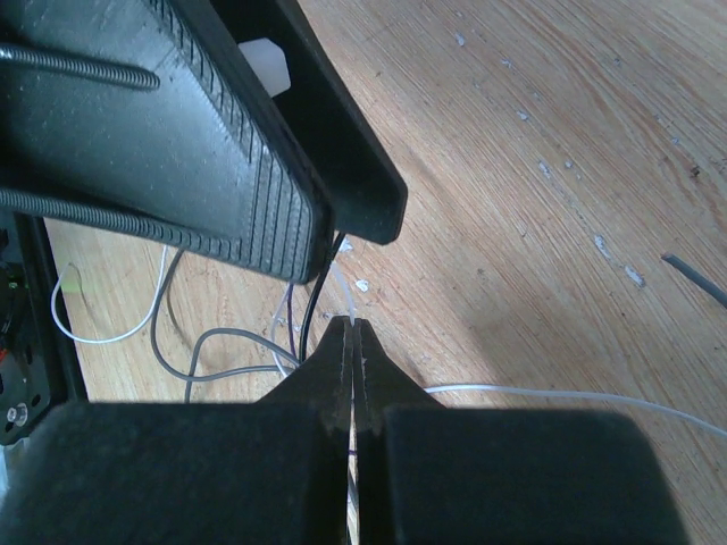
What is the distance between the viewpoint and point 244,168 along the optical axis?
6.3 centimetres

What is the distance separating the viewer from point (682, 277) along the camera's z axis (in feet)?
0.499

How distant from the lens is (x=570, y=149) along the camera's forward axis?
17.6 centimetres

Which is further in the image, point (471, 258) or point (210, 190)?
point (471, 258)

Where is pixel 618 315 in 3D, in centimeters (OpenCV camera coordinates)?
(9.1, 1.4, 15.9)

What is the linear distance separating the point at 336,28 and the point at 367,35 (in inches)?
0.87

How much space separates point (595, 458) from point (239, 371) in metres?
0.223

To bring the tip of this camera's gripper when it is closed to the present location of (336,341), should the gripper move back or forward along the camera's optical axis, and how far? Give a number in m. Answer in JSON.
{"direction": "back", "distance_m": 0.032}

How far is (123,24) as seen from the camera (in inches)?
2.48

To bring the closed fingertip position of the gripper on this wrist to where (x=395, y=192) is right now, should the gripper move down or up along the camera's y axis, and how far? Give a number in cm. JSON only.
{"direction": "up", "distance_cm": 3.5}

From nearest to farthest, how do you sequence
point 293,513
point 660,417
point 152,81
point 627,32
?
point 293,513, point 152,81, point 660,417, point 627,32

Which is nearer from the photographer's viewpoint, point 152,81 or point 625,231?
point 152,81

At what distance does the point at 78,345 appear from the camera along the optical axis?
30.8cm

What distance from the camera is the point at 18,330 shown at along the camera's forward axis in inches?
12.82

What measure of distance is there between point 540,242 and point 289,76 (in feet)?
0.397

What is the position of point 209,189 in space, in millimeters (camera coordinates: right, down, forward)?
(-23, -13, 66)

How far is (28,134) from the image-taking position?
75 mm

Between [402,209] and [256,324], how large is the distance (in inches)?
6.32

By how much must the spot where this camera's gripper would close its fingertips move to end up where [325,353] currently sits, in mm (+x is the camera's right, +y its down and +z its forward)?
(-4, 1, -42)

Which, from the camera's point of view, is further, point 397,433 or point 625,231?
point 625,231

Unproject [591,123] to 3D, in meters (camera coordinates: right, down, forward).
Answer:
(0.089, -0.060, 0.174)

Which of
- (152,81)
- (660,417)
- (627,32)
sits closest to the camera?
(152,81)

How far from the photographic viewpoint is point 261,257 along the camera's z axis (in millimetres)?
66

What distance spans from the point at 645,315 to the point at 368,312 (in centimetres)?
11.0

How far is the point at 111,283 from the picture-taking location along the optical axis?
0.988ft

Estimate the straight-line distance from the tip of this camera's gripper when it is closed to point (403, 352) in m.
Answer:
0.053

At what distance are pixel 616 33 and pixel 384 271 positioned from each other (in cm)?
13.5
